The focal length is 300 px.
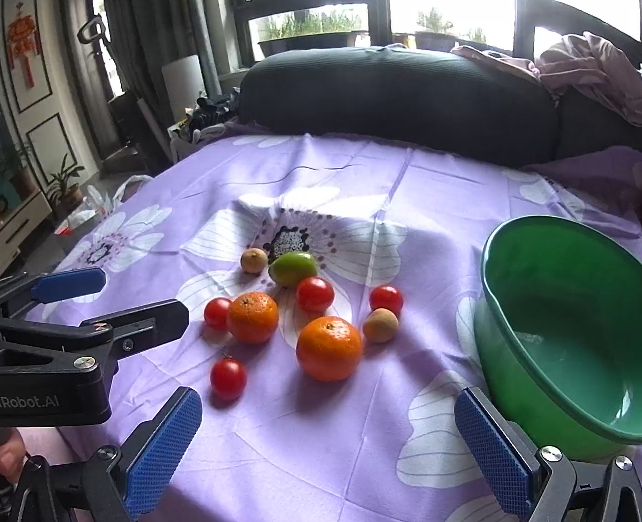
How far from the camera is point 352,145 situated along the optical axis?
21.77 inches

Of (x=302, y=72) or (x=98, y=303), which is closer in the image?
(x=98, y=303)

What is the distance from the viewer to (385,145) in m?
0.547

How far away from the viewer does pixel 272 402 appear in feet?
0.633

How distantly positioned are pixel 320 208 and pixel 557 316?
0.271 m

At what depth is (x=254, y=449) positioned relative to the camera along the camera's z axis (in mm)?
158

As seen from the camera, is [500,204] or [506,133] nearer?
[500,204]

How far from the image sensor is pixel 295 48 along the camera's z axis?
119.9 cm

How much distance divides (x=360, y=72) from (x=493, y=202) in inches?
16.18

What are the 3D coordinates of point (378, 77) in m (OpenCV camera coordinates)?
(0.117, -0.394, 0.554)

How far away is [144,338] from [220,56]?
1474 mm

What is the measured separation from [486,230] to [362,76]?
17.78 inches

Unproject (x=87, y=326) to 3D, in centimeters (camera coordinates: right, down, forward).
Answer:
(-8.6, 2.1, 8.5)

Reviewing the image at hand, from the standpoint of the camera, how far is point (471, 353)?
0.568 feet

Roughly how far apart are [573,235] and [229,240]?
36.1 centimetres

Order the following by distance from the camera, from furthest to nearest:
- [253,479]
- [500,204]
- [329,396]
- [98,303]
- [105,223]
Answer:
[105,223] > [500,204] > [98,303] > [329,396] > [253,479]

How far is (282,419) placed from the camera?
181mm

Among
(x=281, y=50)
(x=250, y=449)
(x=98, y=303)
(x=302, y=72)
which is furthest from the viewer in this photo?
(x=281, y=50)

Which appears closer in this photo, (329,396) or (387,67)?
(329,396)

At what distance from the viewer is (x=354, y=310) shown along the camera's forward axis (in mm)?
258

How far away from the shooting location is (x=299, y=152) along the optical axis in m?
0.514

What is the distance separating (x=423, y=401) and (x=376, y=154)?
1.445ft

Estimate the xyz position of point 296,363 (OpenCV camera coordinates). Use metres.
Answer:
(-0.019, 0.077, 0.219)
